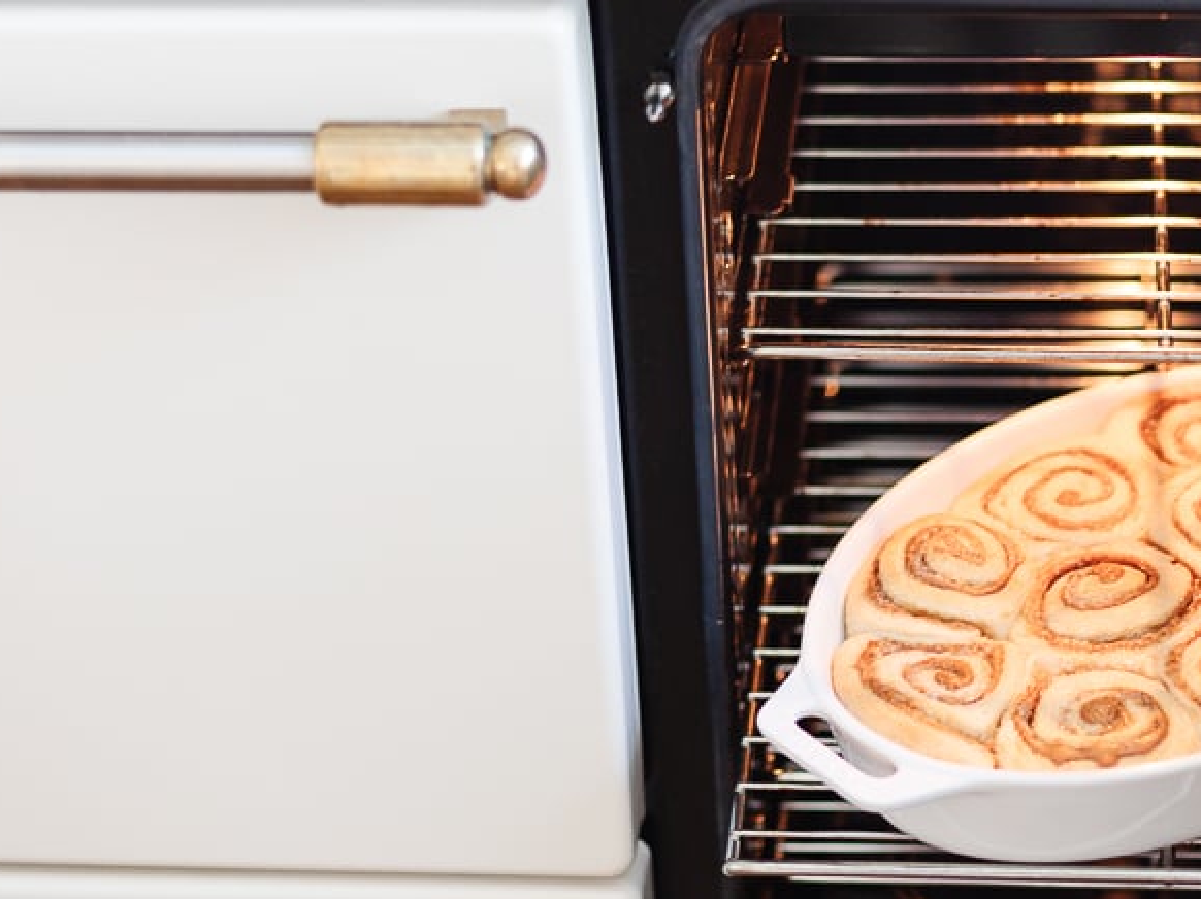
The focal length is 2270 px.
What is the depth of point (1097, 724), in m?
0.925
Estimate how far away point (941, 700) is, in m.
0.931
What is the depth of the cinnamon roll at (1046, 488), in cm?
103.8
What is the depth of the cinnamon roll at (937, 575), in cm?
98.6
